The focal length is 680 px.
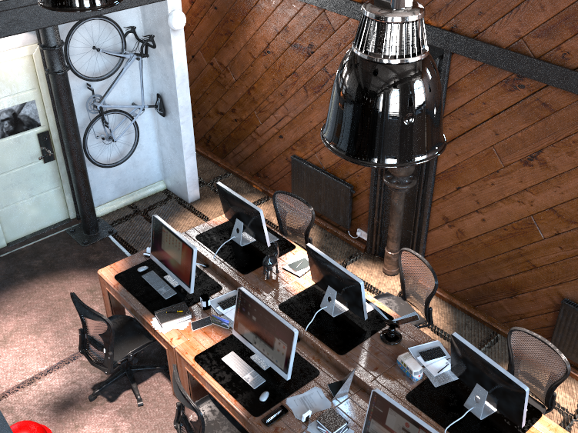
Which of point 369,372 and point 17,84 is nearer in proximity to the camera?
point 369,372

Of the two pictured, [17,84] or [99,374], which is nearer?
[99,374]

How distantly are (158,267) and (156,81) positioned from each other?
2.74m

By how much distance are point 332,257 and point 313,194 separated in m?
0.85

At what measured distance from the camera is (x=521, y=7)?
5441 millimetres

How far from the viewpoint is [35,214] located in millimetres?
8396

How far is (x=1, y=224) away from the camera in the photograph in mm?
8147

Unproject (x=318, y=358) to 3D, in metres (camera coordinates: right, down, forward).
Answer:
(0.25, 1.19, 5.70)

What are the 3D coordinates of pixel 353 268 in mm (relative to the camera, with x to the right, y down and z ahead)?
(750, 606, 7867)

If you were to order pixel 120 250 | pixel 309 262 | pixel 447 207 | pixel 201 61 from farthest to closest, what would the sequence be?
pixel 201 61
pixel 120 250
pixel 447 207
pixel 309 262

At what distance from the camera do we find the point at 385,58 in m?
2.16

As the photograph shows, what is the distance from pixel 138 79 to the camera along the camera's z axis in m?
8.38

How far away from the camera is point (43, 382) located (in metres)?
6.49

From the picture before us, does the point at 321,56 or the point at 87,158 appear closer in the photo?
the point at 321,56

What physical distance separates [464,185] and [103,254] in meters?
4.23

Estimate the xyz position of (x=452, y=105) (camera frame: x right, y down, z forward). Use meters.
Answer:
(1.54, -1.04, 6.35)

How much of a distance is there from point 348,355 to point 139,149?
442cm

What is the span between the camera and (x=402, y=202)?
7213 millimetres

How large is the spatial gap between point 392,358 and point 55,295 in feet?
12.7

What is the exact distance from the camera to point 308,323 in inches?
238

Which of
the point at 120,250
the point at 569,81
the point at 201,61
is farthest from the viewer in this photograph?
the point at 201,61

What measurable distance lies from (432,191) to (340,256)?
157cm

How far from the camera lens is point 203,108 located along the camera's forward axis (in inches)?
380
